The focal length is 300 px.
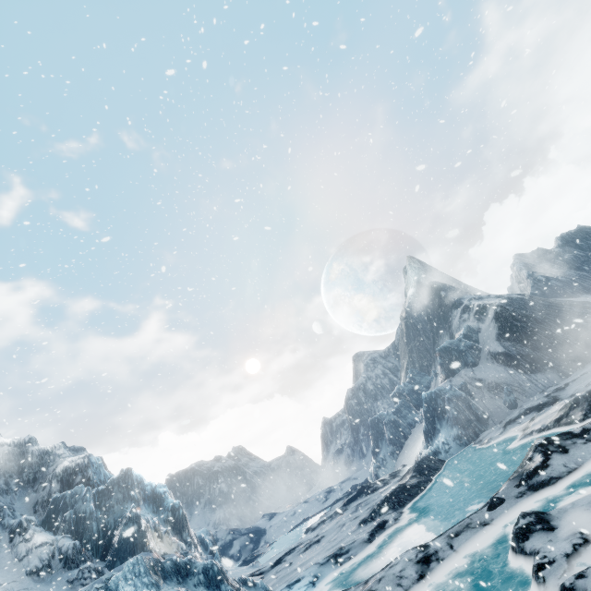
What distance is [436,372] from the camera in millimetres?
48719

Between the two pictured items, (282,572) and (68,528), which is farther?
(68,528)

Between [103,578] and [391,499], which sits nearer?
[103,578]

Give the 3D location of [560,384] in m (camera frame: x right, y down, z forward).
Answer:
(23.28, 7.81, 25.91)

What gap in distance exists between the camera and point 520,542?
7633mm

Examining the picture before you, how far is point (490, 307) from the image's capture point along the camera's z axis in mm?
42594

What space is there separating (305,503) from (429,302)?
47.8 metres

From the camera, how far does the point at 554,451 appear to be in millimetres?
11383

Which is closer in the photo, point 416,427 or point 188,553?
point 188,553

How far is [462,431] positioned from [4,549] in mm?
40753

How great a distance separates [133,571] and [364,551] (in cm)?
1228

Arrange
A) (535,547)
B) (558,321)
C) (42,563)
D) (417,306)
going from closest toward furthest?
(535,547), (42,563), (558,321), (417,306)

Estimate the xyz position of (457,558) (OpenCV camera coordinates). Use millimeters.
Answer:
(5124, 8307, 9344)

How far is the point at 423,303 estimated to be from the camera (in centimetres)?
6159

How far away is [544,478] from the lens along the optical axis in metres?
10.5

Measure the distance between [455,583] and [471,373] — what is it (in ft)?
107

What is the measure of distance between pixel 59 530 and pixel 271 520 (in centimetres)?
4468

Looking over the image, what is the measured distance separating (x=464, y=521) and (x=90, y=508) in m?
33.1

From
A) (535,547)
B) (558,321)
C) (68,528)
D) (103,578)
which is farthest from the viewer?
(558,321)

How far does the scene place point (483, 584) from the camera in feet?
25.7

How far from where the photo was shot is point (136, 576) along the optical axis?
15.5 meters

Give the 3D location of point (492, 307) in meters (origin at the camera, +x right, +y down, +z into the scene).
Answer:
(28.08, 1.78, 42.09)

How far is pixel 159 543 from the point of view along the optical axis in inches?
1100
